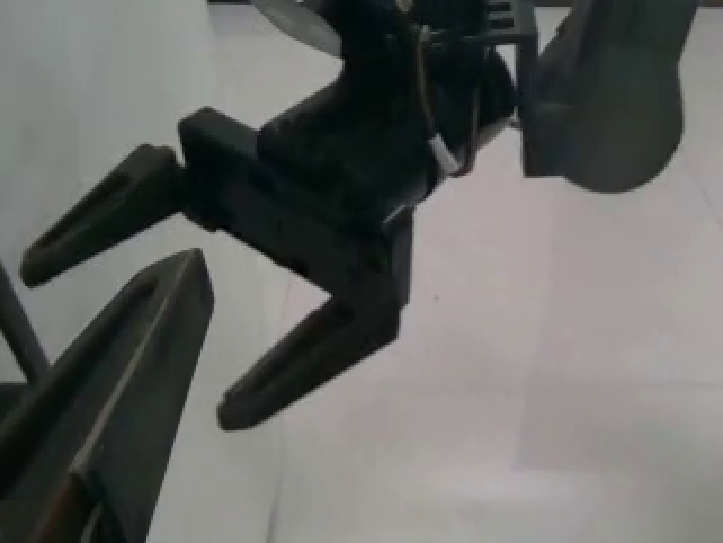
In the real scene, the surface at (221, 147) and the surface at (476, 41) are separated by 10 cm, point to point.
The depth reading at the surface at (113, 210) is 27 cm.
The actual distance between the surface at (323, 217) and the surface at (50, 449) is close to 18 cm.
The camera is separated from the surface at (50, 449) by 9 cm.
